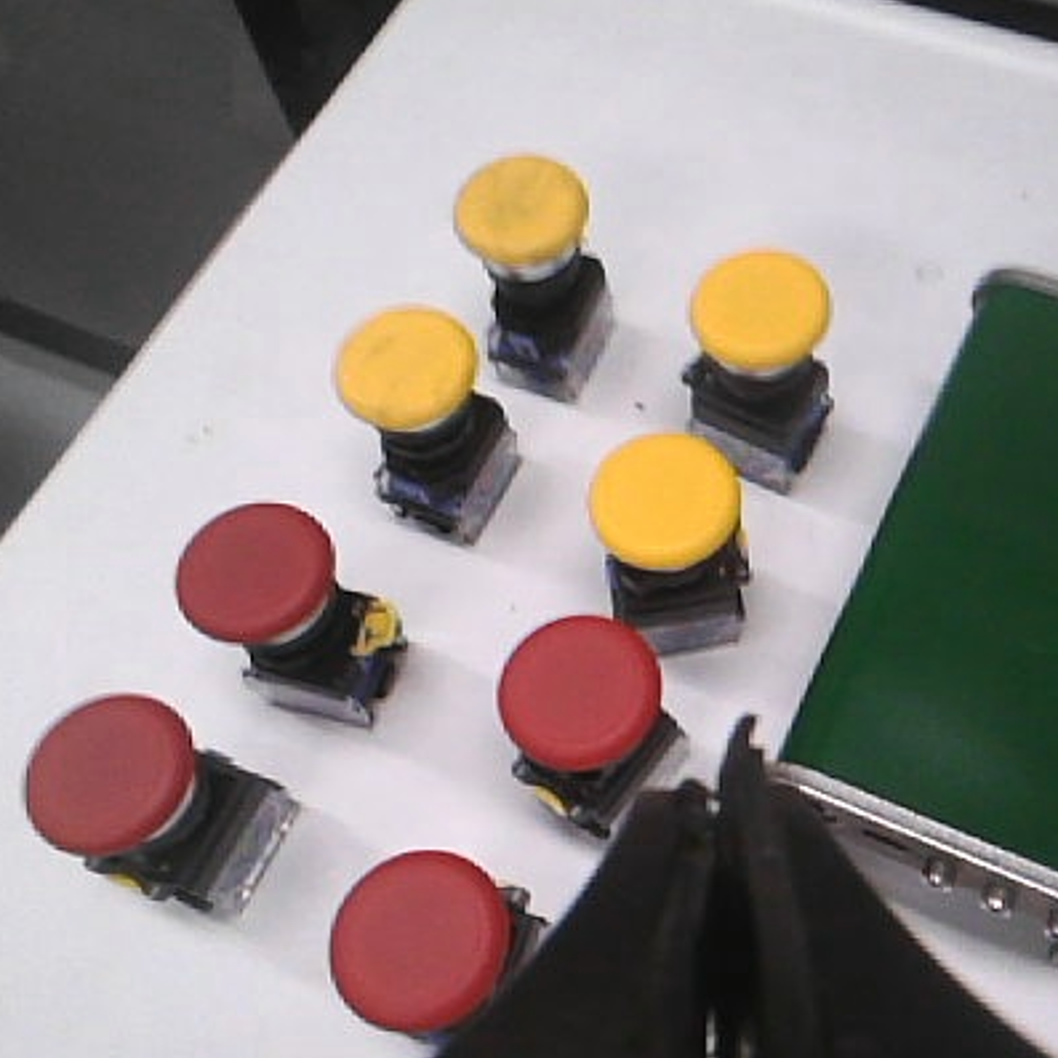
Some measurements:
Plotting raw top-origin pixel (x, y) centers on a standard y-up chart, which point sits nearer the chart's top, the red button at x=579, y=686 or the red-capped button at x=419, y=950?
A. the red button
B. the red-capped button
B
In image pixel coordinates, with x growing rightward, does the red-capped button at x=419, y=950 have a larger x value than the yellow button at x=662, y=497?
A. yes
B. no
B
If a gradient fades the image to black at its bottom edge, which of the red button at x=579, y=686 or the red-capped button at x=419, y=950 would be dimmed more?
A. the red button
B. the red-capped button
B
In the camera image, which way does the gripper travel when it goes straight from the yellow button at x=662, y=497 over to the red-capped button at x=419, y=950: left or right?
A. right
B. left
B
